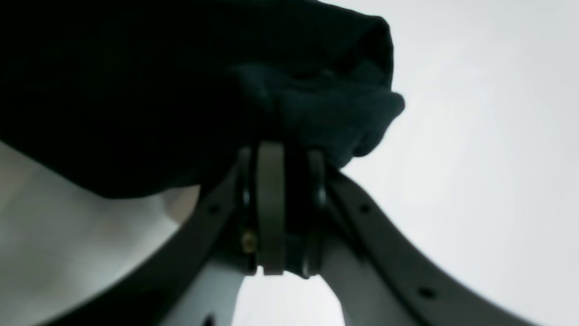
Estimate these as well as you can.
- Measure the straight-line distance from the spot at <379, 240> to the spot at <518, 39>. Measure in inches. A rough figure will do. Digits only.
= 14
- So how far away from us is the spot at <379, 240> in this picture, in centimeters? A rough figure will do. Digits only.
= 7
